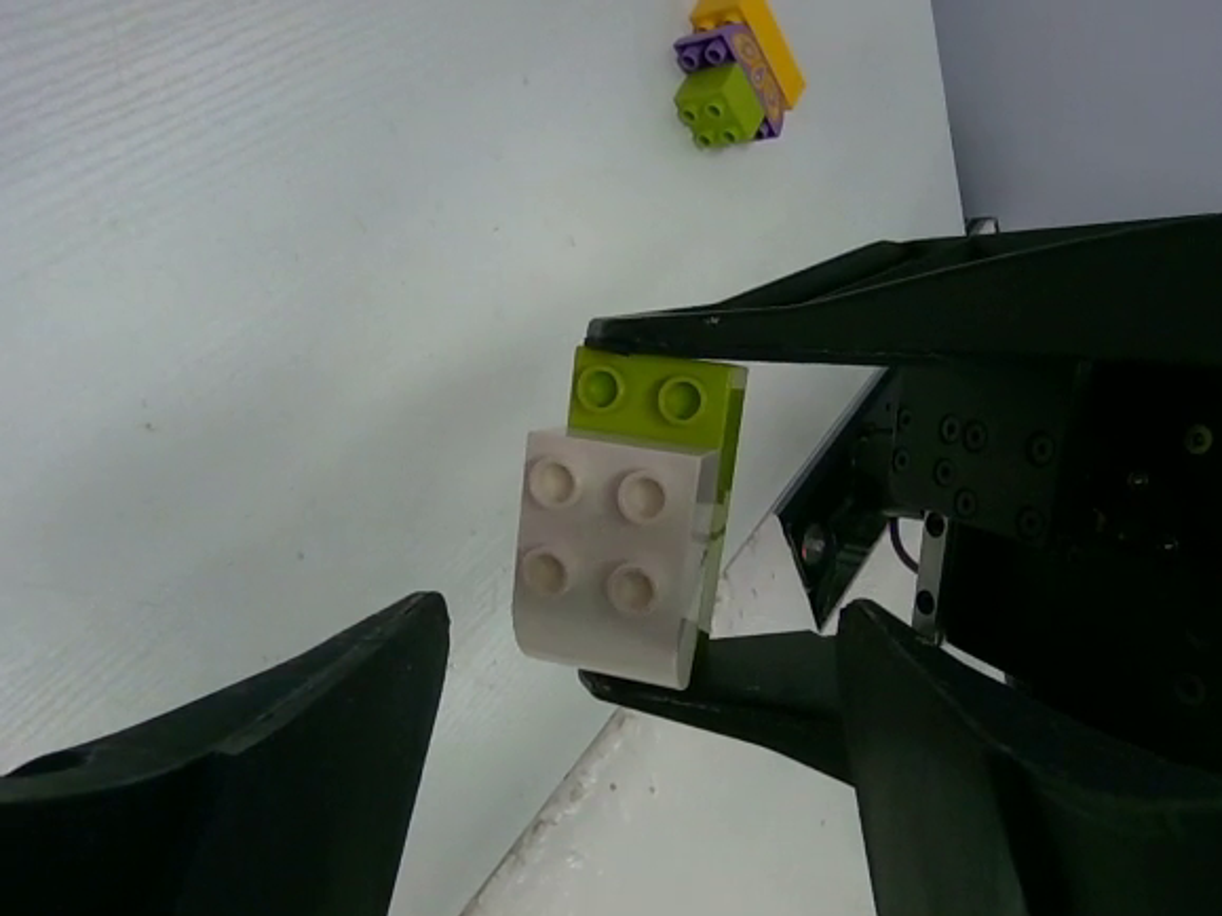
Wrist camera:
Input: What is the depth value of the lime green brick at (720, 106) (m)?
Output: I'd say 0.398 metres.
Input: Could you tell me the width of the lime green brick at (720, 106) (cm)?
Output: I'd estimate 4.1 centimetres.
